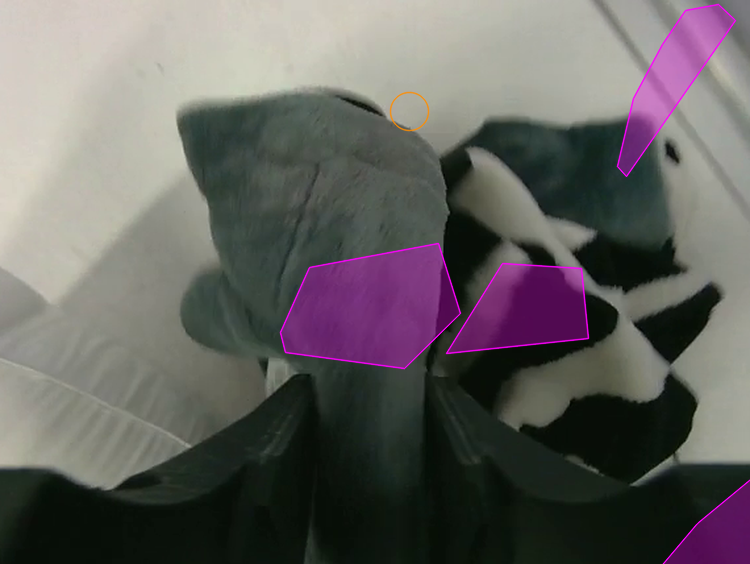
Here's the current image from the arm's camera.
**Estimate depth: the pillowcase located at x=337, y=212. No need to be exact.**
0.13 metres.

